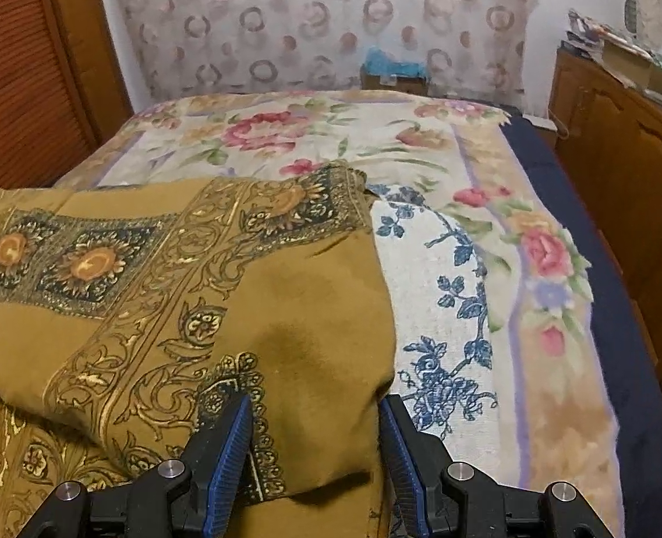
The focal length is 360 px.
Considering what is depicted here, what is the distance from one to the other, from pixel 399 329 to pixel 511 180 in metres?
0.750

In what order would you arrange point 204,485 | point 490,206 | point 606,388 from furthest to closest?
1. point 490,206
2. point 606,388
3. point 204,485

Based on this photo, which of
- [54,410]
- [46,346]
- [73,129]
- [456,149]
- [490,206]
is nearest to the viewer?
[54,410]

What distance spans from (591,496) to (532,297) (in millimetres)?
309

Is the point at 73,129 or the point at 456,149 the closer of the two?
the point at 456,149

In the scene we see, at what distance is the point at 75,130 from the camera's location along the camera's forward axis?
979 millimetres

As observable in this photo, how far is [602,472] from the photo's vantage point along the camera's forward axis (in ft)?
0.967

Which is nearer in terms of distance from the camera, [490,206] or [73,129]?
[490,206]

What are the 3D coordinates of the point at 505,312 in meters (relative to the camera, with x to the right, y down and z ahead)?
(0.253, 0.057, 0.475)

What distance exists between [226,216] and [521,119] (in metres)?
1.219

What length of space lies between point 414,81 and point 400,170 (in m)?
1.000

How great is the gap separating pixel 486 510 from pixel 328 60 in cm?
197.6

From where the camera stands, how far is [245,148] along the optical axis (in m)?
0.907

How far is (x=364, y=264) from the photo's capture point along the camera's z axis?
15.5 cm

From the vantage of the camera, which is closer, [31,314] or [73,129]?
[31,314]

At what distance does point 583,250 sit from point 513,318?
28.0cm

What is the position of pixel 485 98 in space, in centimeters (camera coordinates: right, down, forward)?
(81.7, -92.0, 162.2)

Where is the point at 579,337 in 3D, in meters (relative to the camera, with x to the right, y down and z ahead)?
(0.380, 0.092, 0.444)

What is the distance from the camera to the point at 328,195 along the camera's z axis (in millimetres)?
197

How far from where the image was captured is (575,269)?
539 mm

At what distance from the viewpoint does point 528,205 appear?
0.674m

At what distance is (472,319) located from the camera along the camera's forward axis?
15.7 centimetres

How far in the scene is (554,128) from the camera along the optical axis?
1535 millimetres
